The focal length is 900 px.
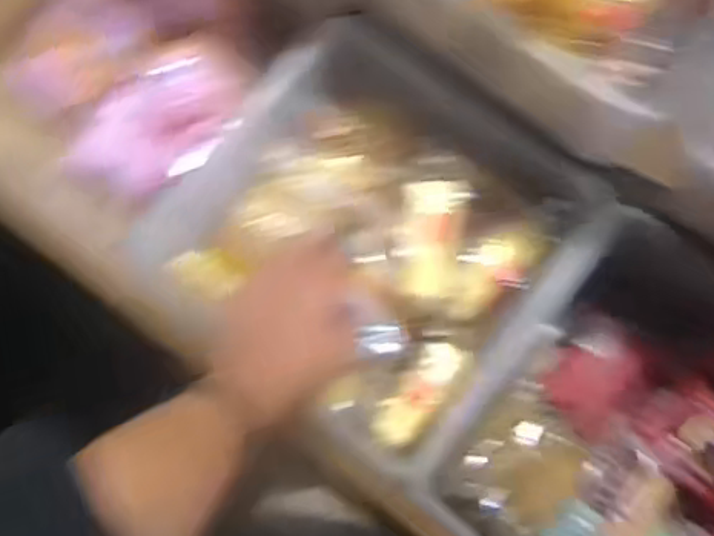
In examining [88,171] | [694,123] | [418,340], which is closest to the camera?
[694,123]

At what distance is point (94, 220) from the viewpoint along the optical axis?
896 mm

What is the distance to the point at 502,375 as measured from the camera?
0.752m

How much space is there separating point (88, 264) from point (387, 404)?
1.076ft

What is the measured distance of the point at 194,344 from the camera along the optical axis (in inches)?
32.55

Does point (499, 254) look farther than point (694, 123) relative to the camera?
Yes

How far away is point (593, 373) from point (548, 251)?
118 mm

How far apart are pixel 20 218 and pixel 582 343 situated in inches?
21.94

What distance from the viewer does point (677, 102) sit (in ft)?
2.039

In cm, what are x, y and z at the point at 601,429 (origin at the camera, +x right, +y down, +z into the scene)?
(21.7, 14.1, 80.3)

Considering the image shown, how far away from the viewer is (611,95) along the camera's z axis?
63.4 centimetres

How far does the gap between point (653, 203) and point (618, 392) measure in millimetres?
173

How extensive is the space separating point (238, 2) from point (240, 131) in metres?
0.132

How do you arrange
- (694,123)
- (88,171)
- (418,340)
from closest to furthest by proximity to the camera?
(694,123) → (418,340) → (88,171)

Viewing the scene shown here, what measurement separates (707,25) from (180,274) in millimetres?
491

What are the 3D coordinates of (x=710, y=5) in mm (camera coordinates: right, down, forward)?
(272, -202, 665)

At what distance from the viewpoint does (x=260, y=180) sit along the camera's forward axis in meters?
0.835

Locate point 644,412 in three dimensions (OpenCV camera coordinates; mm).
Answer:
(258, 128, 810)

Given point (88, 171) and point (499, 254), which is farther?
point (88, 171)

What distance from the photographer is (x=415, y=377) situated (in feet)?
2.688

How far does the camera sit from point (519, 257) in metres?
0.792

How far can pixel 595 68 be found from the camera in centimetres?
62.7
